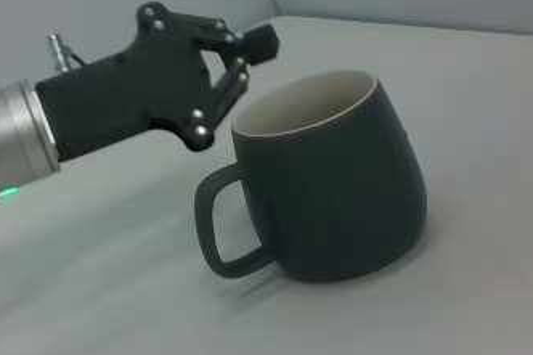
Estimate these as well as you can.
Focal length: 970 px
Question: What's the range from the camera to the cup, in centimetres? Answer in a sentence.
Answer: The cup appears at a camera distance of 47.0 cm.

Question: Quick check: width of the cup, in centimetres? Answer in a sentence.
Answer: The width of the cup is 11.5 cm.

